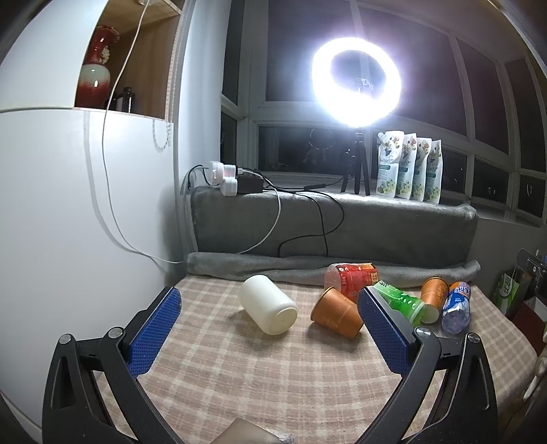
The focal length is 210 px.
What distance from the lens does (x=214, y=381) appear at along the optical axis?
220 mm

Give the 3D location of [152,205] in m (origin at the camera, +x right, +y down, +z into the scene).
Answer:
(-0.268, -0.050, 0.429)

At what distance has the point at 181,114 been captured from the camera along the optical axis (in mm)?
469

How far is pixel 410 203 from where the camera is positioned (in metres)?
0.446

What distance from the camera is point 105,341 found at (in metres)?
0.054

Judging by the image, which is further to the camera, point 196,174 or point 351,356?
point 196,174

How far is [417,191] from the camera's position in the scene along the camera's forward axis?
0.568 m

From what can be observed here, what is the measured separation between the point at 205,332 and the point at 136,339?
0.292 metres

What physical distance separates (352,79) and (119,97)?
0.662 meters

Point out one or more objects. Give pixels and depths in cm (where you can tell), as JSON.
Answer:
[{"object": "checked tablecloth", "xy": [256, 376], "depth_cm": 23.5}, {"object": "red cup", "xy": [352, 278], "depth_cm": 36.2}, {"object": "white cabinet", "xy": [68, 205]}, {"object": "orange paper cup", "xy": [337, 313], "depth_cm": 30.2}, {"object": "white cup", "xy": [268, 305], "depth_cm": 30.6}]

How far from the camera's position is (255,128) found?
1.132 metres

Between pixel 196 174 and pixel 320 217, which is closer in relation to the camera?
pixel 320 217

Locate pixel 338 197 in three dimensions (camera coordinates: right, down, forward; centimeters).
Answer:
(15.9, -6.8, 46.1)

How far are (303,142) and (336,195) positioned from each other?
808 mm

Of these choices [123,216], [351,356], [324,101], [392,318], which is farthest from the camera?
[324,101]

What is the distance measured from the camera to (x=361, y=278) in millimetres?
365

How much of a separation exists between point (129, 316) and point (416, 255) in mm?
697

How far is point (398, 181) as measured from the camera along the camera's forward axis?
58.6 cm
